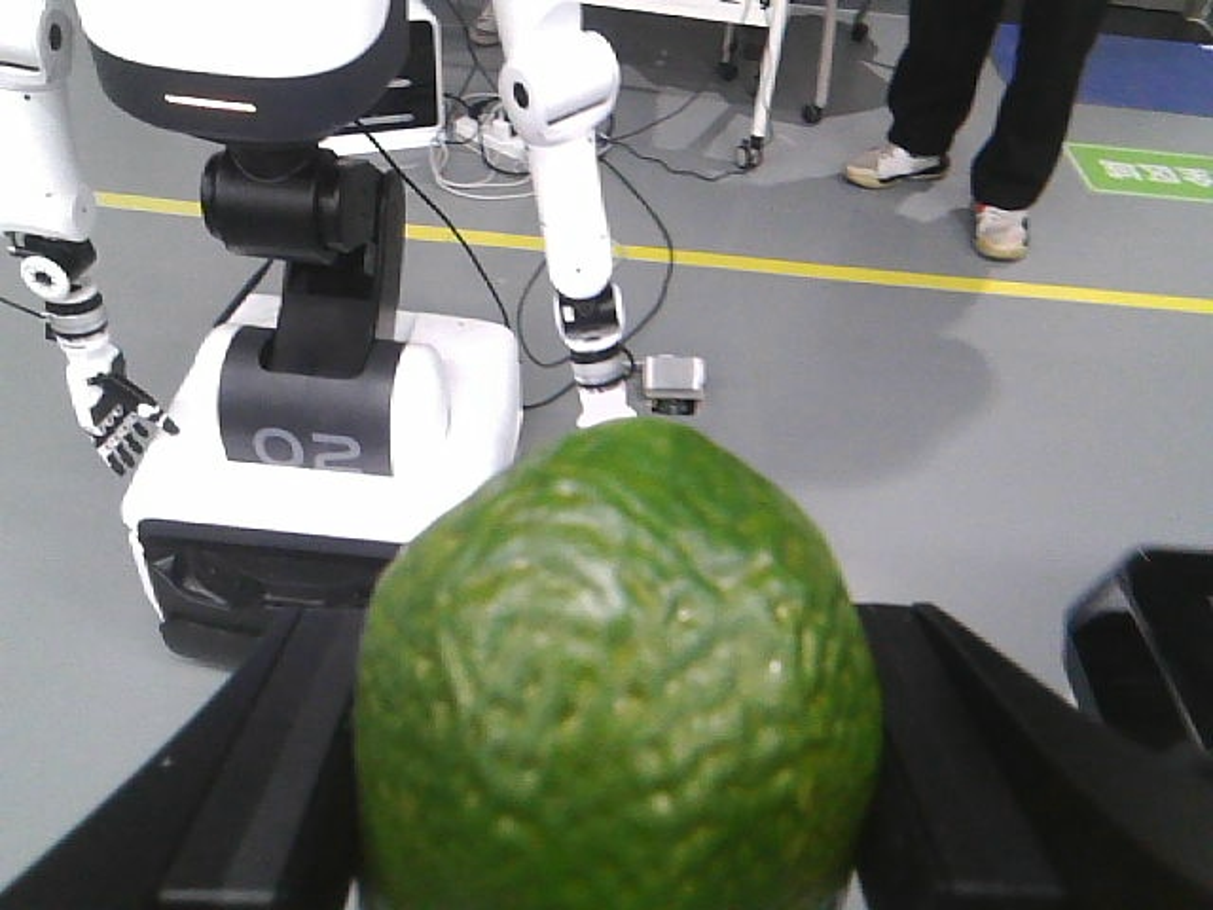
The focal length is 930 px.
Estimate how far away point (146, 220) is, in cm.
218.2
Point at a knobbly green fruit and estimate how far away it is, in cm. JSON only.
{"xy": [616, 706], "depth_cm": 7.9}
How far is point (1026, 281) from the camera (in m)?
2.304
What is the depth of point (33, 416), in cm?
171.2
